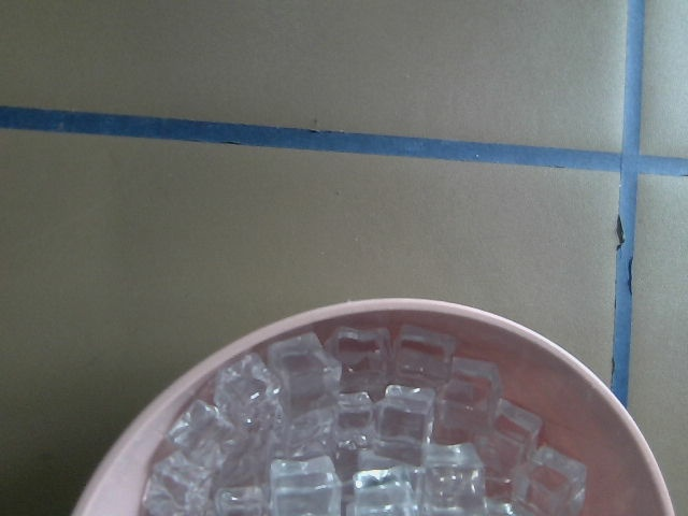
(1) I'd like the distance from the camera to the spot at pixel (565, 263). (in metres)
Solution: Roughly 0.269 m from the viewpoint.
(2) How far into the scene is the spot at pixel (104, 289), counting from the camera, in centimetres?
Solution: The depth is 23.5 cm.
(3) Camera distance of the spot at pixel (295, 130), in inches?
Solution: Maybe 9.7 in.
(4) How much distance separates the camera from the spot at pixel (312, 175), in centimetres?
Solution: Maybe 24.9 cm.
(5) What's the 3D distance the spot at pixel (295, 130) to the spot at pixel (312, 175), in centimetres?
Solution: Looks like 2.4 cm.
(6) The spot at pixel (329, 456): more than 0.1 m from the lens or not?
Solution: yes
